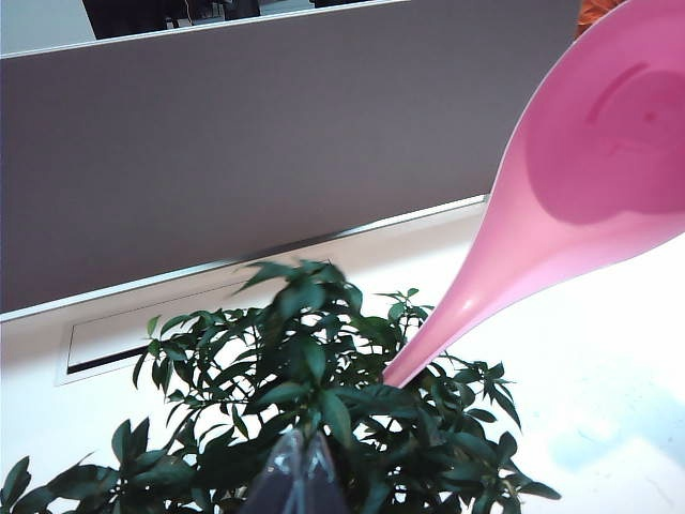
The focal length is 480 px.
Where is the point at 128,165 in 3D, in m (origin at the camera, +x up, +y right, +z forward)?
(0.124, -0.296, 0.650)

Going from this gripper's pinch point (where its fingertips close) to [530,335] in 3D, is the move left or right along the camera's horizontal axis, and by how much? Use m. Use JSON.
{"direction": "right", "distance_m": 0.240}

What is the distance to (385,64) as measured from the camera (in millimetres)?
683

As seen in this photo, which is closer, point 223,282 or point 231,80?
point 231,80

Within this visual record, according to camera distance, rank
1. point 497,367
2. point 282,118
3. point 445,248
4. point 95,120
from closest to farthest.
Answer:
1. point 497,367
2. point 95,120
3. point 282,118
4. point 445,248

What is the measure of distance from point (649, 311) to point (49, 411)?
0.768 meters

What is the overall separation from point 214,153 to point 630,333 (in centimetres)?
59.9

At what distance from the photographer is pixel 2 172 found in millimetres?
605

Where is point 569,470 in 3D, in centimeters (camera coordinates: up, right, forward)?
(-21.2, 21.8, 48.7)

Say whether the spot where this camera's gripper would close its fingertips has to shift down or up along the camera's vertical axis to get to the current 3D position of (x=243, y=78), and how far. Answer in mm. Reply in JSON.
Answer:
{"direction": "up", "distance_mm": 271}

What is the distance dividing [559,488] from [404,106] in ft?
1.743

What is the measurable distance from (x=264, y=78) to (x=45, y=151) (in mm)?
288

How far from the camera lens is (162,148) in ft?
2.137

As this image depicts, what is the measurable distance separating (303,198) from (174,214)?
19.2 cm

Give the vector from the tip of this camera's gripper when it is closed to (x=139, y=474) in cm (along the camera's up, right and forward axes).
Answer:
(-5.8, -8.5, 12.2)

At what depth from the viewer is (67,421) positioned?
57.2cm

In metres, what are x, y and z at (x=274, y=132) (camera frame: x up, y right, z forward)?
(0.178, -0.109, 0.687)

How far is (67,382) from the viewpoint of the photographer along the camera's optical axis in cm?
61.7

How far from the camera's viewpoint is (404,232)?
83.0cm

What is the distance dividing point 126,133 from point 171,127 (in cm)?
5.5

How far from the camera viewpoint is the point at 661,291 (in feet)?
2.215

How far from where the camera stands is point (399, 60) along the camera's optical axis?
686 mm

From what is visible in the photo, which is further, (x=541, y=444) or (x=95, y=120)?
(x=95, y=120)

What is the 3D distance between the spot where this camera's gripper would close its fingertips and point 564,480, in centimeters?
47.8

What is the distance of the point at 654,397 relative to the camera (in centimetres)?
54.4

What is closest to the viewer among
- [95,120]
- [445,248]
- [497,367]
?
[497,367]
